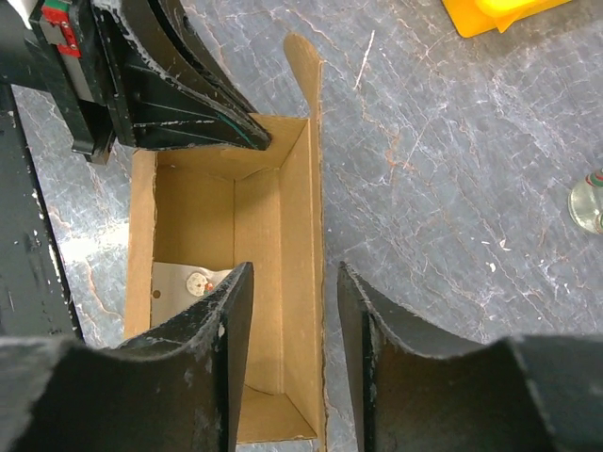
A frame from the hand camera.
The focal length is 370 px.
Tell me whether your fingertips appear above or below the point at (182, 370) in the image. above
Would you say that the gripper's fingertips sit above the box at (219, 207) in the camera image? no
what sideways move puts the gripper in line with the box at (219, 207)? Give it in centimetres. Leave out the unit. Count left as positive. 6.3
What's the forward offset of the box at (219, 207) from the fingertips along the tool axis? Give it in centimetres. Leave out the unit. 12.7
